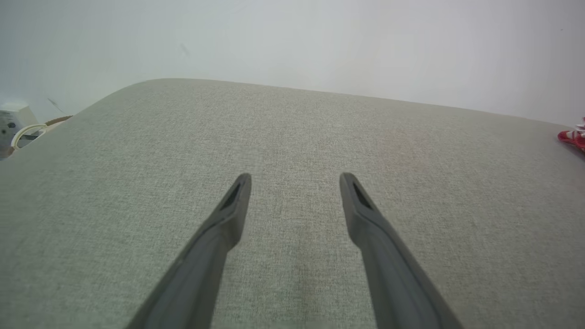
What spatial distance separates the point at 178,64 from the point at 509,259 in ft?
2.272

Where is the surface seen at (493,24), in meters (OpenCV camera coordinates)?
(0.467, -0.352, 0.471)

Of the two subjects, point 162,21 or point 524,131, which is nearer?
point 524,131

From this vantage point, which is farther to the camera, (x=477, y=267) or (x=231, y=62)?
(x=231, y=62)

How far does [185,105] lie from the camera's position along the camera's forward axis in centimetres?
30.1

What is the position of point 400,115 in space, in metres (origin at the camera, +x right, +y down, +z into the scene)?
(0.167, -0.094, 0.335)

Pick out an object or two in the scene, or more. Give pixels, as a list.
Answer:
- cord (27, 128)
- garment (574, 137)

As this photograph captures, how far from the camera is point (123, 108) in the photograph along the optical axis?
0.967ft

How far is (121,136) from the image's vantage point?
9.43 inches

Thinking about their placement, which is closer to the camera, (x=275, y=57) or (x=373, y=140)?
(x=373, y=140)

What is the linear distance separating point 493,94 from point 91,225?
844mm

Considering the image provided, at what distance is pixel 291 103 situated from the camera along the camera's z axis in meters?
0.321

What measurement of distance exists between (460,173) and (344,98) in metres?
0.199

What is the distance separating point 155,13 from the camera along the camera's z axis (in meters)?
0.483

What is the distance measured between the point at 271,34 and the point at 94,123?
1.358 ft

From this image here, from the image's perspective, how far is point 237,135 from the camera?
0.817 feet

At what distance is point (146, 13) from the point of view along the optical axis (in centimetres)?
48.1

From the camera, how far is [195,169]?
206mm
